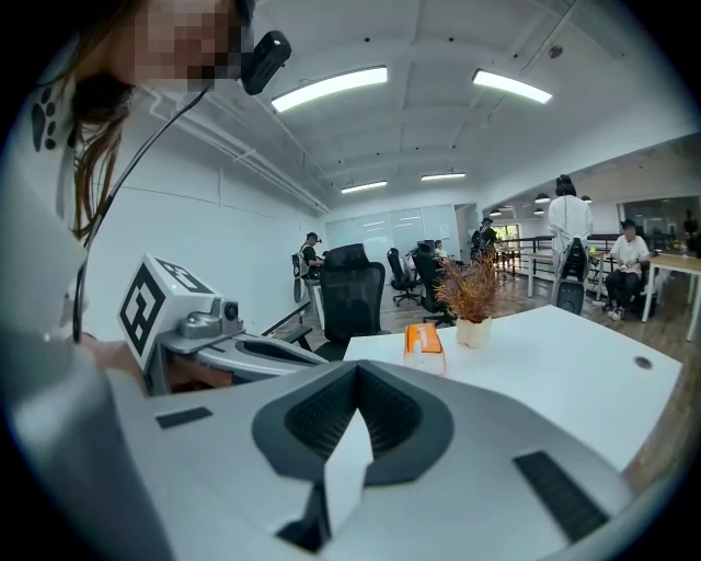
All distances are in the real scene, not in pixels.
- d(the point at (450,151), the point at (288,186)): 4.29 m
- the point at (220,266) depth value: 1.92 m
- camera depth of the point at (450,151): 3.47 m
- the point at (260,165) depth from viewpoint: 2.14 m
